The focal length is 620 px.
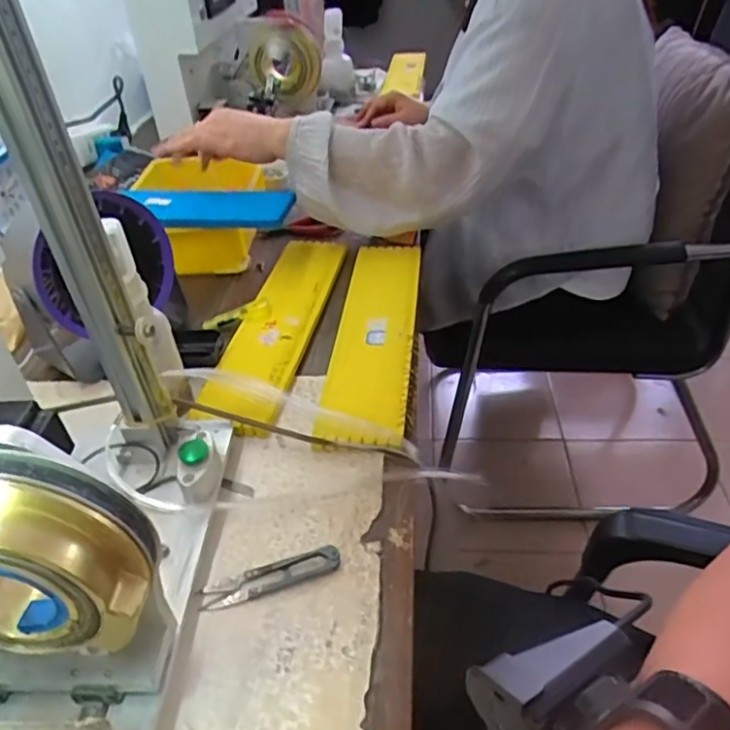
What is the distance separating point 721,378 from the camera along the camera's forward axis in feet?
4.993

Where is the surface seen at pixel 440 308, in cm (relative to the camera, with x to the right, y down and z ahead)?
(11.9, -9.0, 97.3)

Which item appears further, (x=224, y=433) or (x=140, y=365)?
(x=224, y=433)

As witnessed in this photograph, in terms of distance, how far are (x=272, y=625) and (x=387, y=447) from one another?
168mm

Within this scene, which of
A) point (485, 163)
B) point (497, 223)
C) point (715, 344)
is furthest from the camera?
point (715, 344)

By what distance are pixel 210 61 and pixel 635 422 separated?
46.19 inches

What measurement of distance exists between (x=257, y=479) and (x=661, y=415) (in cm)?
121.6

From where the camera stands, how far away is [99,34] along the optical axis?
1039 mm

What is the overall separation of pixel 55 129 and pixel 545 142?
0.545 meters

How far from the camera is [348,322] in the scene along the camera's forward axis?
653 mm

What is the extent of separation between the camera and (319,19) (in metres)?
1.095

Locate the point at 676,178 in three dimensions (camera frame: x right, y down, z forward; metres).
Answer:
(0.463, -0.278, 0.916)

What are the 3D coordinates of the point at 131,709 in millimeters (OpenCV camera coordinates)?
(-141, 208, 372)

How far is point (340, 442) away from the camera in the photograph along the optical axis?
532mm

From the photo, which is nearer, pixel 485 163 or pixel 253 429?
pixel 253 429

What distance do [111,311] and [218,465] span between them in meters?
0.152

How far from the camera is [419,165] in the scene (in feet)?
2.325

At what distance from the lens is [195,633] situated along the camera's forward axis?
421mm

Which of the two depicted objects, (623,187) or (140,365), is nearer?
(140,365)

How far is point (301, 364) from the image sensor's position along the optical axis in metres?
0.638

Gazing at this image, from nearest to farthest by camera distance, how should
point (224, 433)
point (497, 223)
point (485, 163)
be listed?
point (224, 433) < point (485, 163) < point (497, 223)

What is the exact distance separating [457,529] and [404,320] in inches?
26.30

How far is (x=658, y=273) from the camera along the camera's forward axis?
99.1 cm
